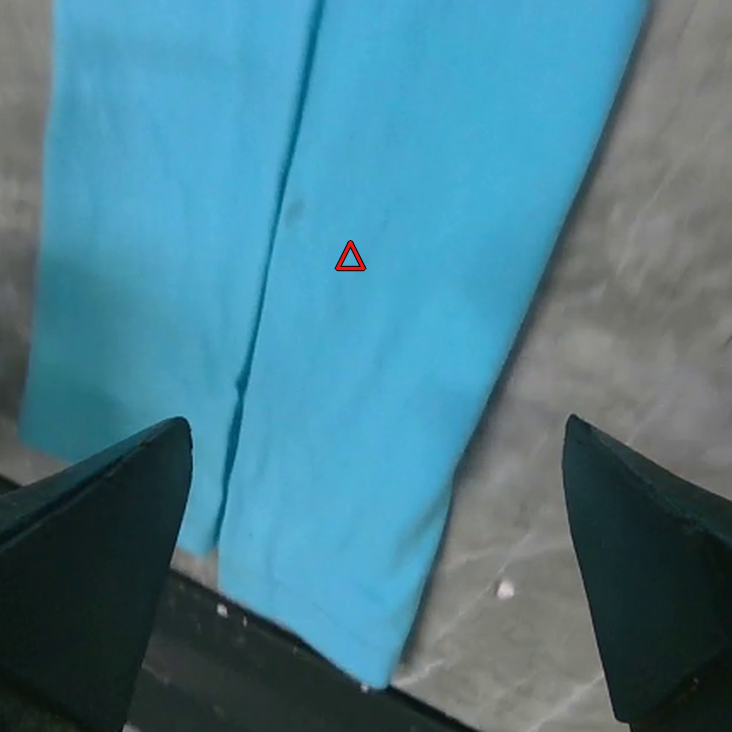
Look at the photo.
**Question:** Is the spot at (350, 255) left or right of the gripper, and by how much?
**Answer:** Left: 1.2 cm

